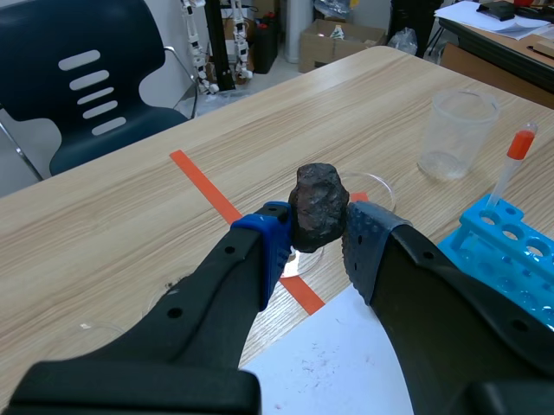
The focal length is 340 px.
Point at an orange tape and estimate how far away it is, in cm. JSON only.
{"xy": [295, 284], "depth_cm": 35.2}
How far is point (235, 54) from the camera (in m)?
1.969
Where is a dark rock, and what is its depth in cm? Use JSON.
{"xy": [318, 199], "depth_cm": 13.9}
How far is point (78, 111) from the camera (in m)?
0.985
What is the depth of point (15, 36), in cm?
78.7
